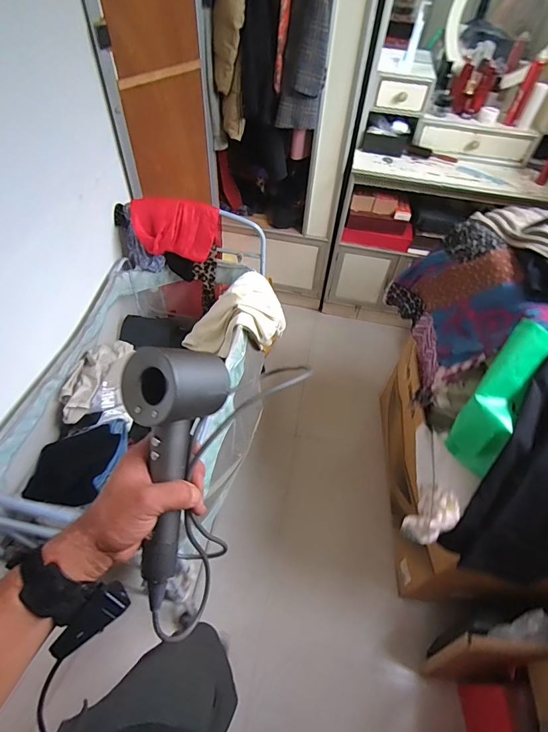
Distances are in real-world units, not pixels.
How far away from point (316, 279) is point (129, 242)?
1049mm

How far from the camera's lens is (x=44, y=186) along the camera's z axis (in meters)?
1.21

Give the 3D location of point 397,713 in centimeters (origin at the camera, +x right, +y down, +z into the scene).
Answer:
(40.0, 112.9, 125.5)

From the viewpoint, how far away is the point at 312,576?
4.784 feet

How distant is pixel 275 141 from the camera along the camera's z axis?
1.69 metres

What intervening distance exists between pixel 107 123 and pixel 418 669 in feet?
6.93

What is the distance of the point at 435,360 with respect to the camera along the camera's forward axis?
3.825 ft

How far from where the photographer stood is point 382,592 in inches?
54.85

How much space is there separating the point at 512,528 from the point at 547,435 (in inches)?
8.54

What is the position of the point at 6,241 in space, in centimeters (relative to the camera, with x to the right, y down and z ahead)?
(-78.5, -36.5, 113.3)

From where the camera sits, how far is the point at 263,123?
1.57 meters

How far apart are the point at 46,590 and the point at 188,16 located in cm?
175.3

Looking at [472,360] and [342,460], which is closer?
[472,360]

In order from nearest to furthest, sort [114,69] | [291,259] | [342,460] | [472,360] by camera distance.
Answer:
1. [472,360]
2. [114,69]
3. [342,460]
4. [291,259]

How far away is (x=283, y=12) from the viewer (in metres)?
1.36

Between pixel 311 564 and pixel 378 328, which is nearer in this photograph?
pixel 311 564

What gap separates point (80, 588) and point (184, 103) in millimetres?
1719

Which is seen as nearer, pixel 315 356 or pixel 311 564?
pixel 311 564

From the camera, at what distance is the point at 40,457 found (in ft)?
4.04

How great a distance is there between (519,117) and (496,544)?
1754mm

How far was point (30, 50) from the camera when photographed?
3.440 ft

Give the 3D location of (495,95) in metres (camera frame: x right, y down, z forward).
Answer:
(0.987, -1.203, 1.723)

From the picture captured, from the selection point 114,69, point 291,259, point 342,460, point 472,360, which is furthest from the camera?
point 291,259
